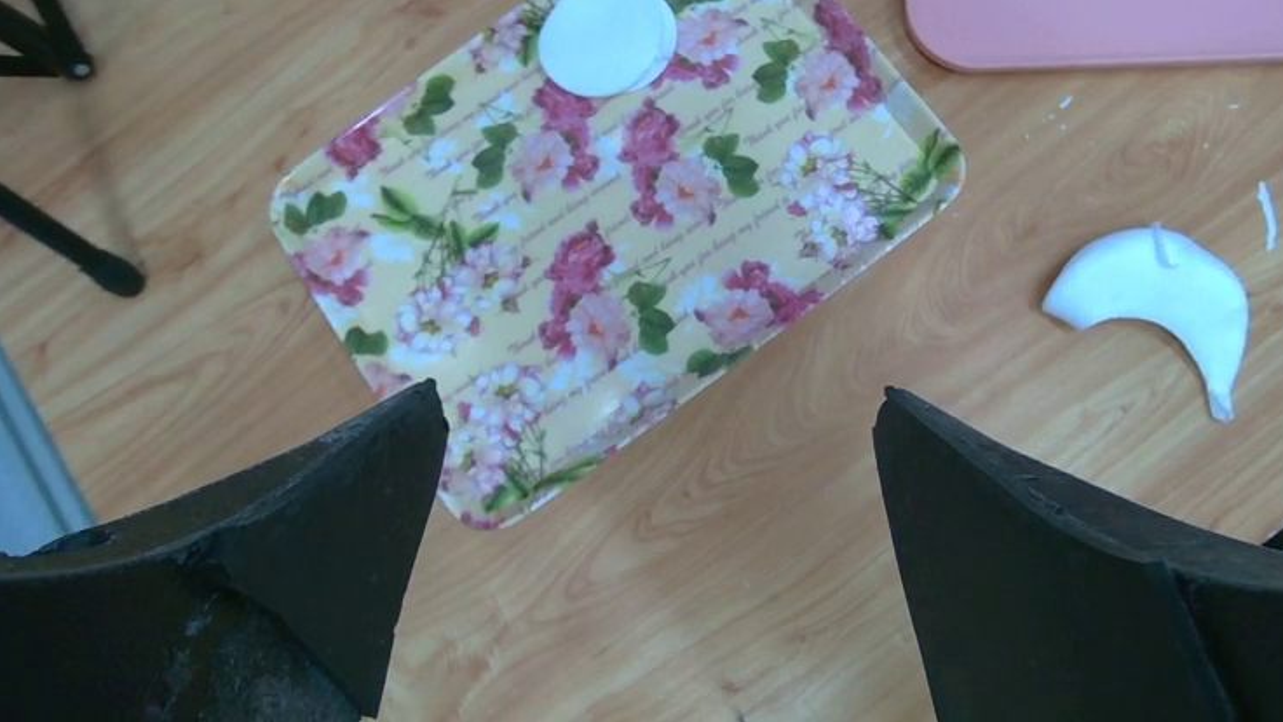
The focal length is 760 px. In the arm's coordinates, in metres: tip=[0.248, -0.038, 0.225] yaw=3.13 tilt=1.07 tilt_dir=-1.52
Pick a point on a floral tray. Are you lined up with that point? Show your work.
Floral tray: pixel (556, 248)
Going straight down, the gripper lands at: (710, 429)
Error right in the image ≈ -0.075 m
Error up in the image ≈ 0.088 m
Image right, in the arm's axes = (cos(yaw), sin(yaw)) = (cos(3.13), sin(3.13)) = (-1.000, 0.012)
Image up, in the arm's axes = (-sin(yaw), cos(yaw)) = (-0.012, -1.000)
Move = error right × image right + error up × image up = -0.075 × (-1.000, 0.012) + 0.088 × (-0.012, -1.000) = (0.074, -0.089) m
Target = tip + move = (0.248, -0.038) + (0.074, -0.089) = (0.322, -0.127) m
Distance to move = √(0.074² + (-0.089)²) = 0.116 m
Lined up (within 0.02 m)? 0.116 ≥ 0.02, so no
